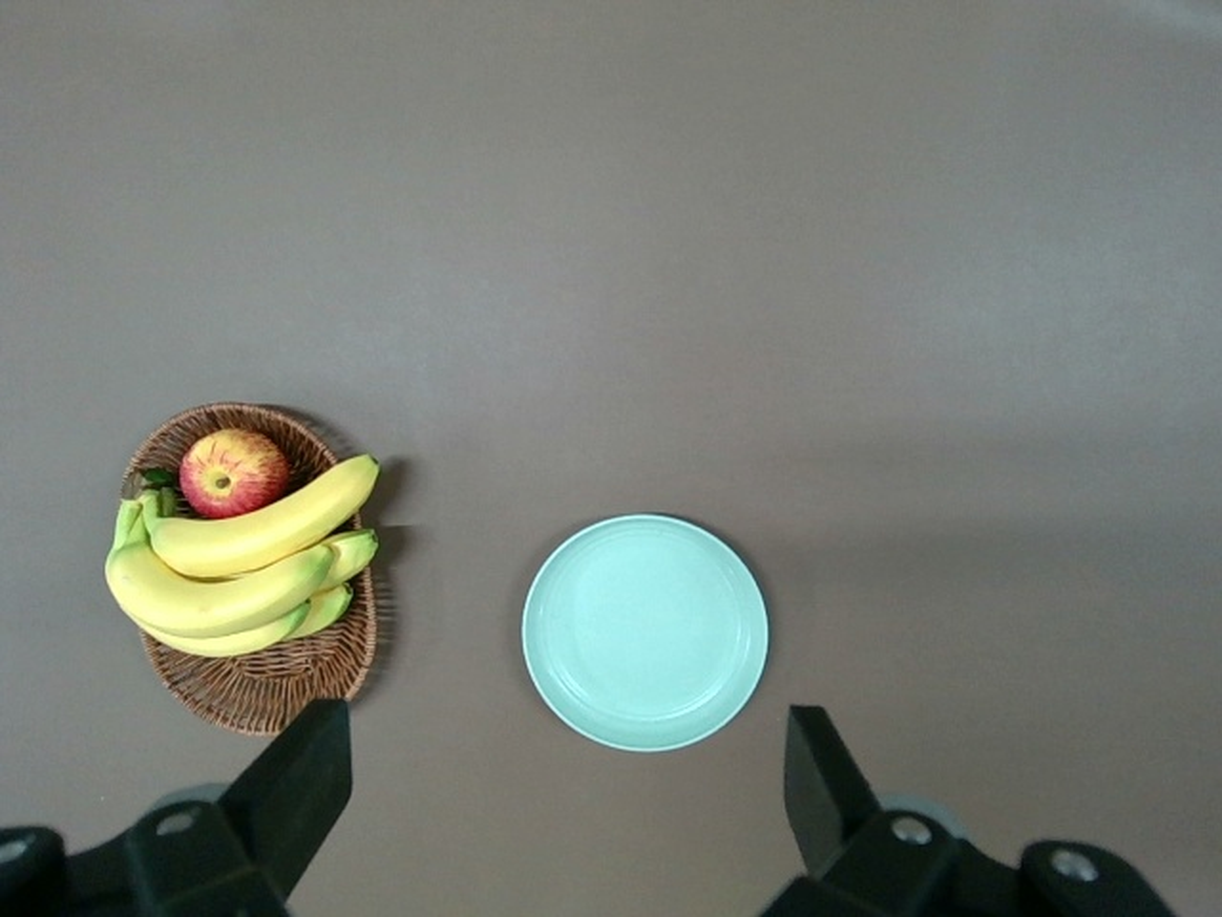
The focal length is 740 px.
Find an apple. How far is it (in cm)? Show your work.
Position in the image: (235, 472)
Endpoints: (213, 432), (252, 511)
Apparent span = sqrt((252 - 213)^2 + (511 - 432)^2) = 88 px
True span ≈ 6.6 cm
Distance = focal length * true span / apparent span = 740 * 6.6 / 88 = 55.5 cm
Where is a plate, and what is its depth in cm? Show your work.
Position in the image: (648, 633)
Endpoints: (522, 633), (770, 633)
Apparent span = 770 - 522 = 248 px
True span ≈ 20.2 cm
Distance = focal length * true span / apparent span = 740 * 20.2 / 248 = 60.3 cm
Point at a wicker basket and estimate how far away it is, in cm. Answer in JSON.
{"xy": [270, 669], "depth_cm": 63.8}
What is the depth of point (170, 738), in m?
0.660
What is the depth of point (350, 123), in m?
0.586
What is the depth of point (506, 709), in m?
0.638
